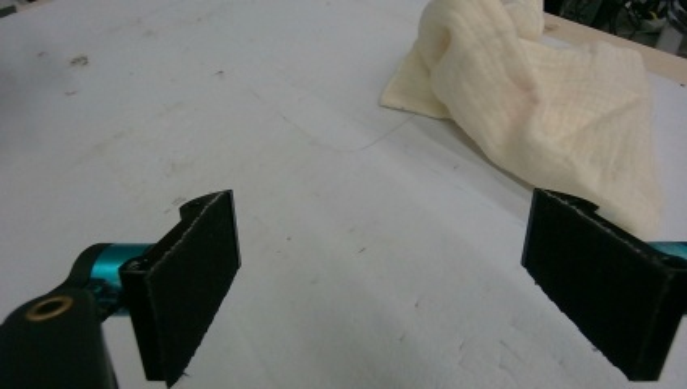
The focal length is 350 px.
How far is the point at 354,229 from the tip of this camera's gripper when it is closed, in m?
0.100

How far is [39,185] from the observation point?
25.0 cm

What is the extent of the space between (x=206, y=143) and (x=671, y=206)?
305mm

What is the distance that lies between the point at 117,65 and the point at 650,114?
44.2 centimetres

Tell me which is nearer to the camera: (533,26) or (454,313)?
(454,313)

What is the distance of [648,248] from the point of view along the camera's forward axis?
6.7 centimetres

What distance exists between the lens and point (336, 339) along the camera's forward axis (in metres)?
0.173

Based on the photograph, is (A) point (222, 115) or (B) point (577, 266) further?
(A) point (222, 115)

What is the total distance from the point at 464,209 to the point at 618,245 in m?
0.146

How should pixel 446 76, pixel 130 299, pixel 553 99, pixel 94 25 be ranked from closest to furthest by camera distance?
pixel 130 299 < pixel 446 76 < pixel 553 99 < pixel 94 25

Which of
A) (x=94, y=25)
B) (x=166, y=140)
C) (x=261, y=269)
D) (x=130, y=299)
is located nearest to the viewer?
(x=130, y=299)

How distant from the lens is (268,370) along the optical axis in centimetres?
16.6

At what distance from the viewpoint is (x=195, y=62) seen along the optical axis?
33.5cm

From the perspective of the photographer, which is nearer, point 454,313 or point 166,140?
point 454,313

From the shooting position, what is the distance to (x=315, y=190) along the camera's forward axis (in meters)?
0.230

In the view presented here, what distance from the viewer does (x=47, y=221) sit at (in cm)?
23.0

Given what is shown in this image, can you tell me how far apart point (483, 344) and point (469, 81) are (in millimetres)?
149

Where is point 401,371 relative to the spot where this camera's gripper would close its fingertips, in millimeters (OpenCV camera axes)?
(18, 76, 50)

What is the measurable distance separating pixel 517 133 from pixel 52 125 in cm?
35.6

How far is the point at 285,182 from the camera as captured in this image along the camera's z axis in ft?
0.776

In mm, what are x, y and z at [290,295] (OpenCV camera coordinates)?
(-28, 54, 188)

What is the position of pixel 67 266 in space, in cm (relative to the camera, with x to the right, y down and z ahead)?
(-16.4, 4.3, 20.8)

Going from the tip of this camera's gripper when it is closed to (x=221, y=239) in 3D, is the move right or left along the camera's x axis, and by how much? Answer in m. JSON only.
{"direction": "left", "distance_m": 0.040}

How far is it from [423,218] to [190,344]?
16.1 cm

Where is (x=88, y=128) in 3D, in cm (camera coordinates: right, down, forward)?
(-20.8, -5.3, 28.6)

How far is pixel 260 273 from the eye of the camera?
0.197 metres

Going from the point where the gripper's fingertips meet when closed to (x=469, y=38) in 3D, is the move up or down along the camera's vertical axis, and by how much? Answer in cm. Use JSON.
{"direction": "up", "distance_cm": 9.9}
